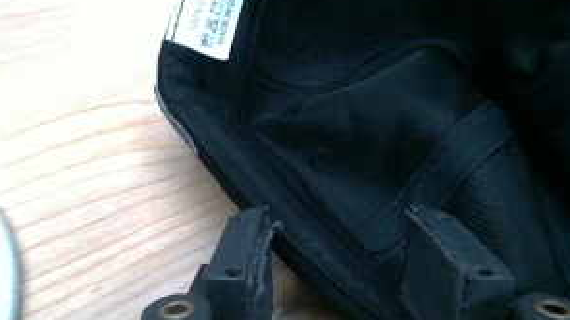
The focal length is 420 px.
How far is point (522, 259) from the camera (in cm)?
11.0
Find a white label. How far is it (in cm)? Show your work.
Location: (208, 6)
Endpoints: (176, 8), (236, 24)
Span in the image = sqrt((236 - 176)^2 + (24 - 8)^2) = 62 px
True span: about 1.6 cm
Depth = focal length * true span / span in the image = 420 * 1.6 / 62 = 10.8 cm
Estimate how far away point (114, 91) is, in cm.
16.7
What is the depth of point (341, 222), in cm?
11.9
